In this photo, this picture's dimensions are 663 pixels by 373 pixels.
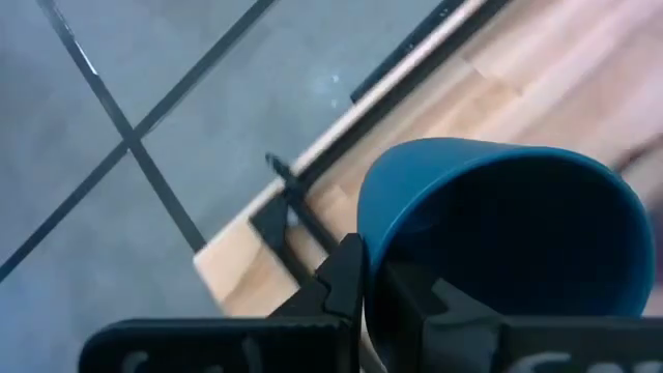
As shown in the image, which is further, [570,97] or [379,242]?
[570,97]

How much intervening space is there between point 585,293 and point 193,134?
1.739 metres

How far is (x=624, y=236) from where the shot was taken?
100 millimetres

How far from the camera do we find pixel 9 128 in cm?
204.3

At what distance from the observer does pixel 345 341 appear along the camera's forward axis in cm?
3.5

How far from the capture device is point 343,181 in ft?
1.559

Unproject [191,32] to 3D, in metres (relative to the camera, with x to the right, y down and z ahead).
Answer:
(-0.772, -0.849, 1.791)

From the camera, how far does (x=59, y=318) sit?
1617 mm

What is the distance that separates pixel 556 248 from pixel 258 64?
168.3 cm

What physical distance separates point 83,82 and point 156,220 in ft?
3.500

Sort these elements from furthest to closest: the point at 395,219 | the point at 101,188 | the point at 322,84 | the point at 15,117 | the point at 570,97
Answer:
1. the point at 15,117
2. the point at 101,188
3. the point at 322,84
4. the point at 570,97
5. the point at 395,219

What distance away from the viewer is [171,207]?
5.146ft

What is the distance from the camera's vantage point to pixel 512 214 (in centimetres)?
13.8

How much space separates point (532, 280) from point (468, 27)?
17.47 inches

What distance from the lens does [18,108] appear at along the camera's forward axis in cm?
206.6

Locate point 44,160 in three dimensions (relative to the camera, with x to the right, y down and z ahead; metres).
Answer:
(-1.658, -0.173, 1.892)

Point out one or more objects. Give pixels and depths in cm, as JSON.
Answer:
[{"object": "blue cup", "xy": [505, 233], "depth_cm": 14.1}]

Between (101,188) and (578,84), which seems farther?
(101,188)
